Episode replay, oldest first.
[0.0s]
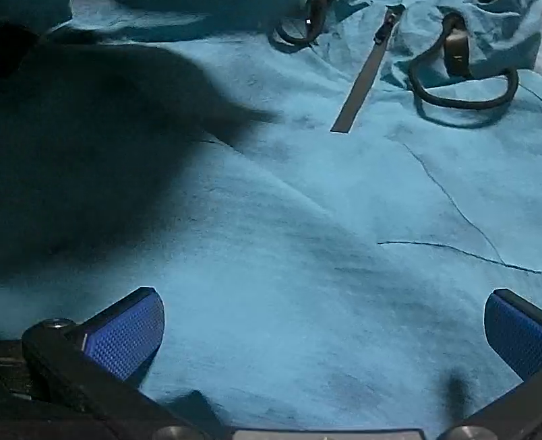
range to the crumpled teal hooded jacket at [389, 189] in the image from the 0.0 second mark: 27.3 centimeters
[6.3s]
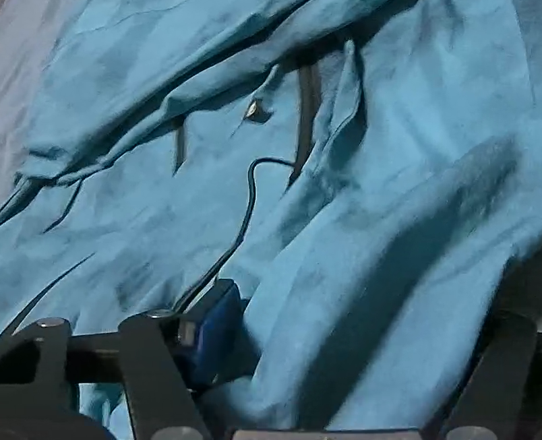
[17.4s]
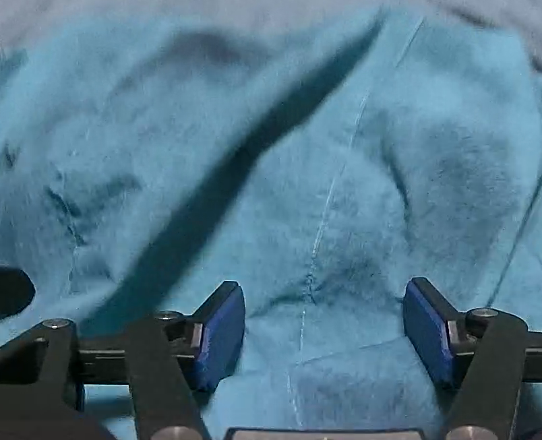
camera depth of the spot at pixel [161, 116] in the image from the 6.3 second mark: 46.5 centimeters
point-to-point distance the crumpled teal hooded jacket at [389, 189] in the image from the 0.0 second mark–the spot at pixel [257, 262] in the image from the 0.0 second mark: 10.1 centimeters
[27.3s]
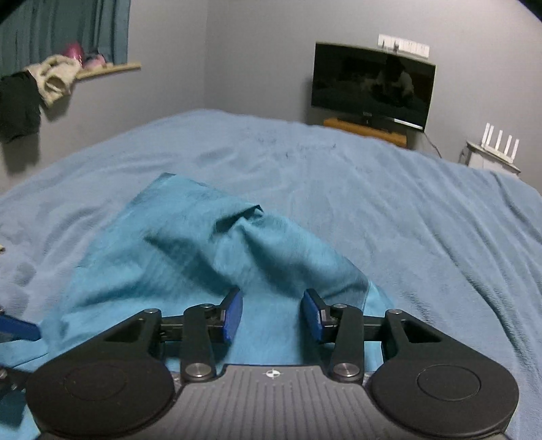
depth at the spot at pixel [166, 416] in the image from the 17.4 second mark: 6.9 centimeters
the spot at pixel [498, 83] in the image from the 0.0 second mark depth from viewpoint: 36.9 centimeters
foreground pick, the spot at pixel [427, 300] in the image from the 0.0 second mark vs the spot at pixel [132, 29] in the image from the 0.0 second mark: the spot at pixel [427, 300] in the image from the 0.0 second mark
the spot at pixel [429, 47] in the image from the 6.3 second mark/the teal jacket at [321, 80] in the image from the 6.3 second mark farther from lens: the teal jacket at [321, 80] in the image from the 6.3 second mark
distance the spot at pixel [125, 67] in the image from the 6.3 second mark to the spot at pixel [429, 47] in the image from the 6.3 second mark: 38.0 centimeters
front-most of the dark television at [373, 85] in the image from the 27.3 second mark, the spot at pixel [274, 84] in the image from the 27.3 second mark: the dark television at [373, 85] in the image from the 27.3 second mark
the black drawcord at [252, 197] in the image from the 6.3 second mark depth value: 35.2 centimeters
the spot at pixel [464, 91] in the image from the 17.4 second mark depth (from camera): 21.3 centimeters
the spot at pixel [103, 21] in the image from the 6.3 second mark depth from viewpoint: 58.7 centimeters
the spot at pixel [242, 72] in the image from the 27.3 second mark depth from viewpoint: 204.2 centimeters
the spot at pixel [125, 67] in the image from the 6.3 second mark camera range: 54.3 centimeters
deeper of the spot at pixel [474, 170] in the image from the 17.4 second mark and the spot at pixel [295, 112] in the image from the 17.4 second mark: the spot at pixel [295, 112] in the image from the 17.4 second mark
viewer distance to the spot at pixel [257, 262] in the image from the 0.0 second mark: 21.0 centimeters
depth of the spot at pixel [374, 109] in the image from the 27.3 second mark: 152.9 centimeters
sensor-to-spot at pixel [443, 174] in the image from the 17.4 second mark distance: 19.1 centimeters
